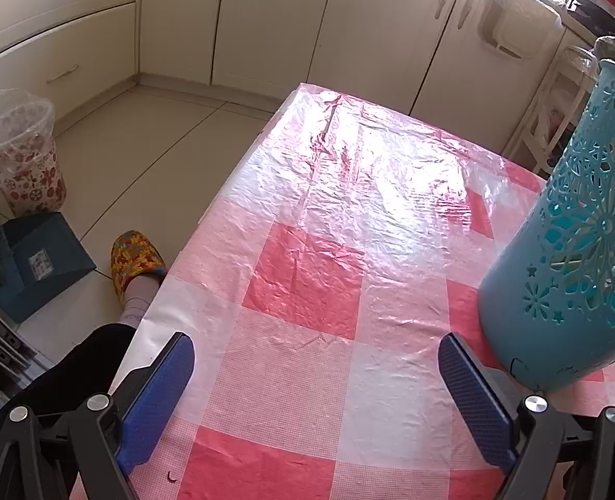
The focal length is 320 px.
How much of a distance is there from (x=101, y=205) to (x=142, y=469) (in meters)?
0.802

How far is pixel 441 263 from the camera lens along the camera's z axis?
0.189 m

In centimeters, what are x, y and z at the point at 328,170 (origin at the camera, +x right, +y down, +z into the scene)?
(1.5, -5.5, 21.8)

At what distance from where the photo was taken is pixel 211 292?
13.7cm

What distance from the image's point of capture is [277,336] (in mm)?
133

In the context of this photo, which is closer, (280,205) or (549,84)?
(280,205)

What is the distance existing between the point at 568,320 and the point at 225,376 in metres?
0.153

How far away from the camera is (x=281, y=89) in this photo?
1.039 meters

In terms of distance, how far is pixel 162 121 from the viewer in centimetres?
98.1

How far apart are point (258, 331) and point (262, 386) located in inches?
0.97

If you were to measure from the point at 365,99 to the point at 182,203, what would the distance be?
27.00 inches

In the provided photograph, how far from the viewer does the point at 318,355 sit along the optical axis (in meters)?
0.132

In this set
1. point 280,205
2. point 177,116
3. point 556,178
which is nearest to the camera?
point 556,178

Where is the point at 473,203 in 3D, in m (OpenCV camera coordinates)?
(0.142, -0.040, 0.247)

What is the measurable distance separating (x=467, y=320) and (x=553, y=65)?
105.3 cm

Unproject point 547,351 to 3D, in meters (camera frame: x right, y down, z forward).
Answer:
(0.121, 0.052, 0.122)

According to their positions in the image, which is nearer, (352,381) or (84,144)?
(352,381)

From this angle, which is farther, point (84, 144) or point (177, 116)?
point (177, 116)

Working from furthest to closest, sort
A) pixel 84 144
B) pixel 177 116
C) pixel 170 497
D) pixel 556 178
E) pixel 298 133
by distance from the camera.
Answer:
1. pixel 177 116
2. pixel 84 144
3. pixel 298 133
4. pixel 556 178
5. pixel 170 497

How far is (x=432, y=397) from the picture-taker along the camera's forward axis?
0.129 meters

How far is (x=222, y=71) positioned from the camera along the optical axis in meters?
1.028

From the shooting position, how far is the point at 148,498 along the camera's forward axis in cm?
7.6

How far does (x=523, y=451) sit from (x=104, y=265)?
739 millimetres
